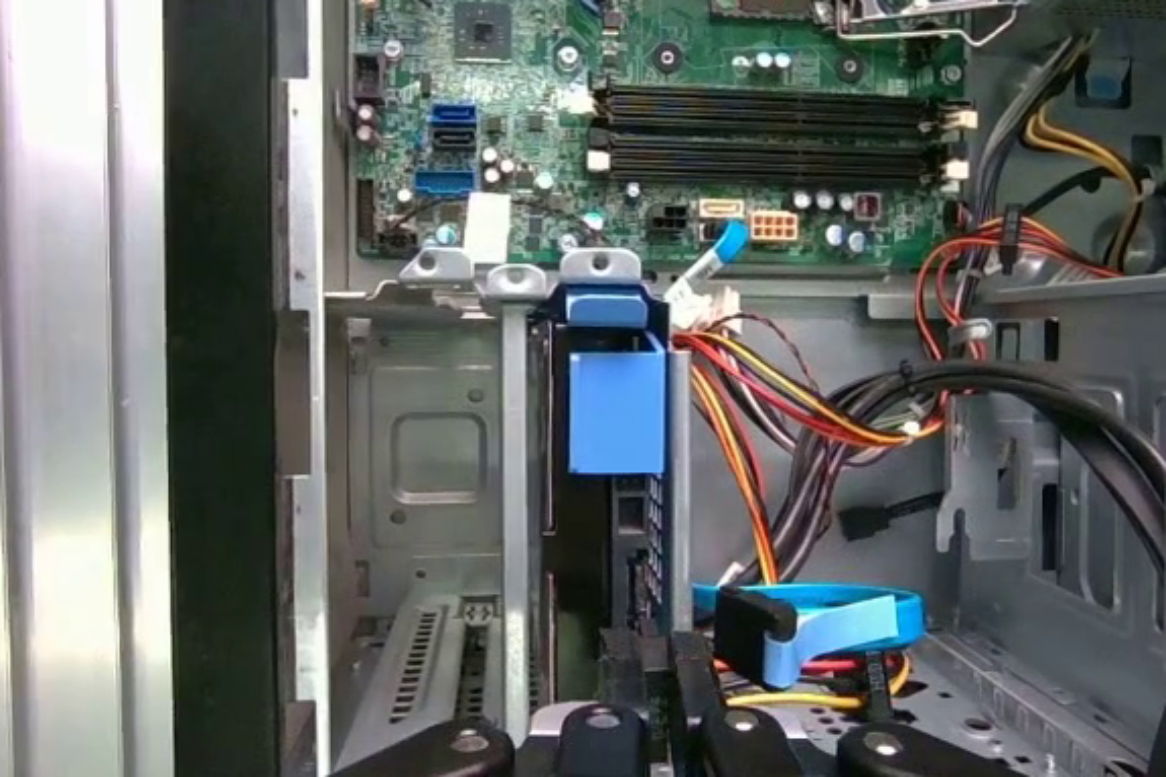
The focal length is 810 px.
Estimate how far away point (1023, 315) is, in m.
0.303
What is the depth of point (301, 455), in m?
0.156
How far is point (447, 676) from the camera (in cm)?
24.6
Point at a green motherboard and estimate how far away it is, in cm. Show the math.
Position in the image: (591, 43)
Edge pixels: (353, 62), (964, 62)
Size in pixels = 964 - 353 = 611 px
Actual size ≈ 24.6 cm
Depth = focal length × actual size / size in pixels = 810 × 24.6 / 611 = 32.6 cm
